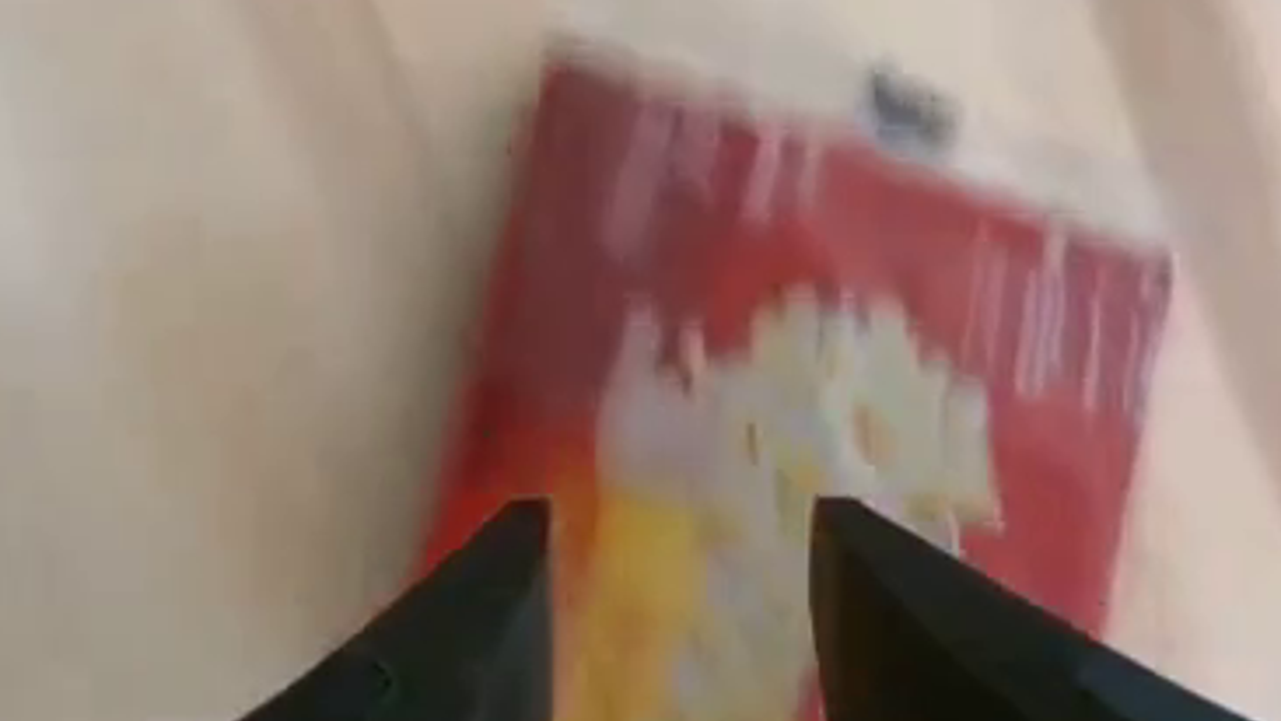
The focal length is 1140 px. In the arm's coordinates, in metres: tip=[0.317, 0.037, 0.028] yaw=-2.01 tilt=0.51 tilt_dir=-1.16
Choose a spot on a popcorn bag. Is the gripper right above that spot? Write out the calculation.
Popcorn bag: at (799, 323)
Spot straight below the gripper: (585, 496)
Gap right in the picture: about 0.030 m
Gap up in the picture: about 0.022 m
Picture right, in the arm's axes = (cos(yaw), sin(yaw)) = (cos(-2.01), sin(-2.01)) = (-0.425, -0.905)
Picture up, in the arm's axes = (-sin(yaw), cos(yaw)) = (0.905, -0.425)
Move = gap right * picture right + gap up * picture up = 0.030 * (-0.425, -0.905) + 0.022 * (0.905, -0.425) = (0.007, -0.036) m
New position = tip + move = (0.317, 0.037) + (0.007, -0.036) = (0.324, 0.001) m
Length of the move = sqrt(0.007^2 + (-0.036)^2) = 0.037 m
Lined up (within 0.02 m)? 0.037 >= 0.02, so no
